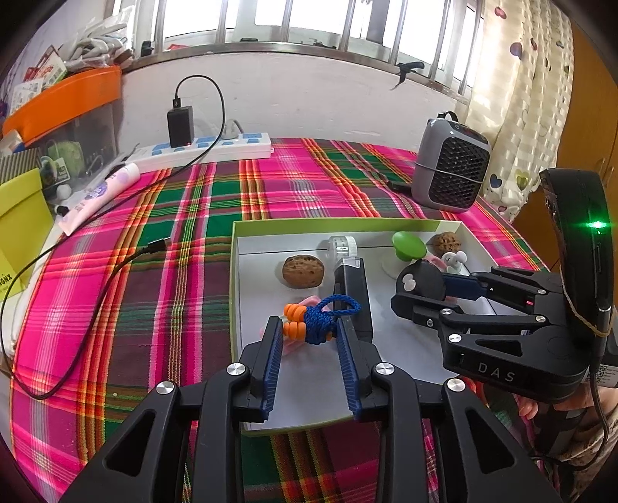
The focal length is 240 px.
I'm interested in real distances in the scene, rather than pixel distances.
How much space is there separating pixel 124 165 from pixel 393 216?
423 millimetres

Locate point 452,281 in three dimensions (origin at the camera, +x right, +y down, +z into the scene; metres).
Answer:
(0.112, 0.014, 0.162)

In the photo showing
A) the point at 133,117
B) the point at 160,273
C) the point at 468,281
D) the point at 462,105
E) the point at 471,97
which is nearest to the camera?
the point at 468,281

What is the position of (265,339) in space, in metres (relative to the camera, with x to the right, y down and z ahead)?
(-0.019, 0.033, 0.100)

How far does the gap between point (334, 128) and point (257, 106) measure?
19.4cm

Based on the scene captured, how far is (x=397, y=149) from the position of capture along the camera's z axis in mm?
517

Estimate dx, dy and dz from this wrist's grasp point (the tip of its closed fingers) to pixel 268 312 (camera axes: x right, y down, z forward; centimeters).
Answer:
(-2.8, 0.0, 3.3)

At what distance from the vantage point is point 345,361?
0.089m

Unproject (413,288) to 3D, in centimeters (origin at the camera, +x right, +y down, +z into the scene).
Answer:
(7.9, 2.0, 16.9)

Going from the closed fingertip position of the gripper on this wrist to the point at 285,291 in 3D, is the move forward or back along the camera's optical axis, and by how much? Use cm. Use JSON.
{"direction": "forward", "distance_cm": 4.7}

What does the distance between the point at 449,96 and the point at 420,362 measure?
29.29 inches

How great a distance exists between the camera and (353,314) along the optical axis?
138 mm

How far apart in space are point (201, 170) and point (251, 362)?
31.6cm

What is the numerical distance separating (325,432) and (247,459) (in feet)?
0.157

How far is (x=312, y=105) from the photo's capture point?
466mm

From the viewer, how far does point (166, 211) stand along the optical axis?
0.764 feet

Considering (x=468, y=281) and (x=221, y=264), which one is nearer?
(x=468, y=281)

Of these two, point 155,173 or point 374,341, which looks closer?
point 374,341

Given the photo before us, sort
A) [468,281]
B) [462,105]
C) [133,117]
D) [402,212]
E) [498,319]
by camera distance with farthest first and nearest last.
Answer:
[462,105] > [133,117] > [402,212] > [468,281] > [498,319]

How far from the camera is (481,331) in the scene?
10.1 cm

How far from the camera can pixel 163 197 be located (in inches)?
9.98

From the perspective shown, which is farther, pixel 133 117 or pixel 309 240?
pixel 133 117

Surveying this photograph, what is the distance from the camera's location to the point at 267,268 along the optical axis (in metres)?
0.191

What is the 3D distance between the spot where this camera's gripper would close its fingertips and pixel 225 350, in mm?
59

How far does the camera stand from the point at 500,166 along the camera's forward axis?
53.8 centimetres

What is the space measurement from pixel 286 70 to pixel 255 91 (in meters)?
0.085

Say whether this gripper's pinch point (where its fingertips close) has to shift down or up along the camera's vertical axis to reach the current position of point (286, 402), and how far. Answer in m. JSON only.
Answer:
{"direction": "down", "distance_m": 0.046}
